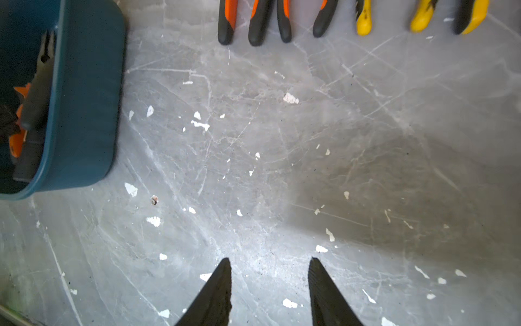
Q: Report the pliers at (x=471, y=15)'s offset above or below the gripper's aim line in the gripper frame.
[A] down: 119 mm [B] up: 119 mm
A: B
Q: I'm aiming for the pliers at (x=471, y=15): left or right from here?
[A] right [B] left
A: A
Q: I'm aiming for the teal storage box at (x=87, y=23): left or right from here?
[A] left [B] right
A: A
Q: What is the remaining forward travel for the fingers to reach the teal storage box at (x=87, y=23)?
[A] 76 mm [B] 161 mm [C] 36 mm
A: B
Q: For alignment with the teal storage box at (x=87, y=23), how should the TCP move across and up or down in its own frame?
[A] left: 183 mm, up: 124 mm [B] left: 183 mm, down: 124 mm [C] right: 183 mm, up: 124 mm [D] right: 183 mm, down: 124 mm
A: A
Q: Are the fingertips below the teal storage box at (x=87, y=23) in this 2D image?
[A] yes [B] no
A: A
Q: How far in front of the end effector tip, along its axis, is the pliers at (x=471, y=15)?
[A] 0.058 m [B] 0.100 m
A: B
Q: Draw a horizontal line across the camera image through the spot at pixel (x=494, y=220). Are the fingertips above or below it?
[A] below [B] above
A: A
